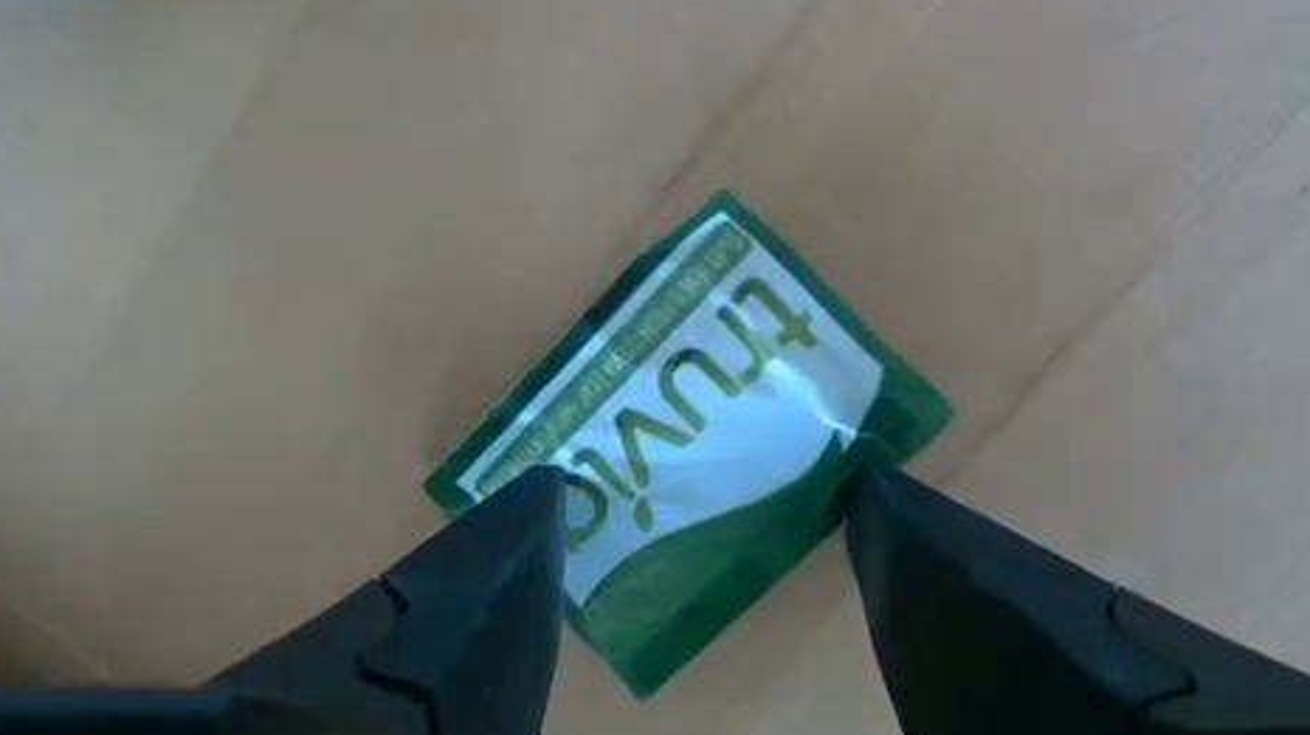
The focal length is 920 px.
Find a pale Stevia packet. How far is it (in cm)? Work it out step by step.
Position in the image: (719, 390)
Edges: (570, 332), (801, 559)
Size in the image = sqrt((801 - 570)**2 + (559 - 332)**2) = 324 px
Physical size ~ 3.8 cm
Distance = focal length * physical size / size in the image = 920 * 3.8 / 324 = 10.8 cm
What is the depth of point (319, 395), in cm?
11.3
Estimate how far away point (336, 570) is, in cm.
11.7
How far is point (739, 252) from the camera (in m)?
0.099
